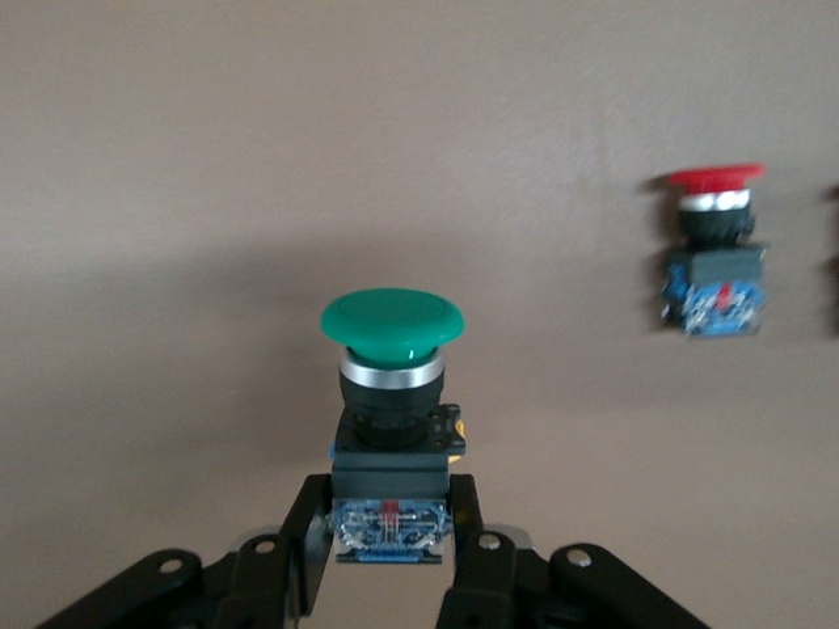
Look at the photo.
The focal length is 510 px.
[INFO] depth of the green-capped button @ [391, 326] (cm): 13.2
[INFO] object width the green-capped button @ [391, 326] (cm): 3.8
